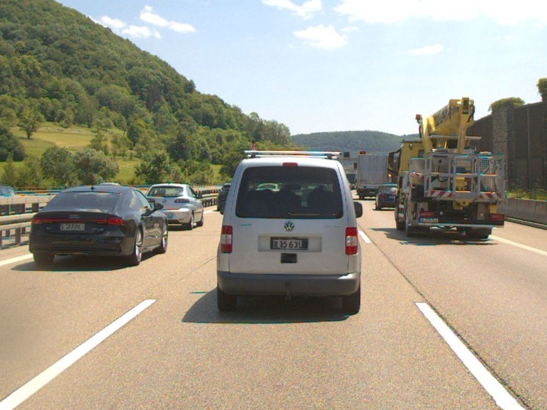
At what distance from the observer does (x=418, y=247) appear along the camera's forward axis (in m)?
22.1

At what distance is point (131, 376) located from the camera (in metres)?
7.36

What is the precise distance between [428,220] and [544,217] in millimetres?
11300

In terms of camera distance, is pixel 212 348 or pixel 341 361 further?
pixel 212 348

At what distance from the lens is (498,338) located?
9.07 m

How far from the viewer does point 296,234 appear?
10178 mm

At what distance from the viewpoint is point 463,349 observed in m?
8.75

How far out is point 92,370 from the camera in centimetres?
757

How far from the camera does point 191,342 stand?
8954mm

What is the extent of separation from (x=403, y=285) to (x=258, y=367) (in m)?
6.54

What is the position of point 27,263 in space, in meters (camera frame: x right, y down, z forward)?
(-4.66, 1.05, 17.61)

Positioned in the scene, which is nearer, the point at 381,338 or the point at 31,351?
the point at 31,351

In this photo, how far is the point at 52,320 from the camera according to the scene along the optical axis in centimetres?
1034

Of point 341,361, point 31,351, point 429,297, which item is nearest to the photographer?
point 341,361

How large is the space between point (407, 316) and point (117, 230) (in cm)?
673

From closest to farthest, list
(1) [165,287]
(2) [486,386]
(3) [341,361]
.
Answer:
(2) [486,386] → (3) [341,361] → (1) [165,287]

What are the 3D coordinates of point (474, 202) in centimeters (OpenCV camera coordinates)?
(565, -5, 2533)

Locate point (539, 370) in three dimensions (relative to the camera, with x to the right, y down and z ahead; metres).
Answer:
(2.19, 1.30, 7.39)

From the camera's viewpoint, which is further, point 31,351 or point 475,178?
point 475,178

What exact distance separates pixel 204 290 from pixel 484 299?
402cm

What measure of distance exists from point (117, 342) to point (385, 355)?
8.76ft

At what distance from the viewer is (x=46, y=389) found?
7022 millimetres

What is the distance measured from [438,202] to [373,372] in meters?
18.9
